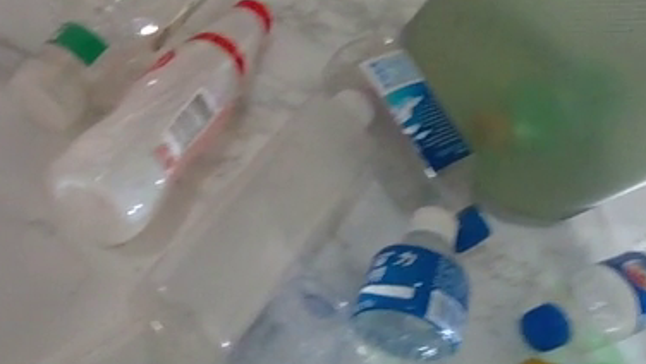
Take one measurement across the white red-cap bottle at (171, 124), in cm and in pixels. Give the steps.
Actual size ≈ 4.8 cm
Edges: (135, 88), (198, 151)
Size in pixels = √((198 − 135)² + (151 − 88)²) = 89 px
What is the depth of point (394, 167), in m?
0.463
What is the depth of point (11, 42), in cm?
40.0
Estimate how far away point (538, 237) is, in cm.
53.5
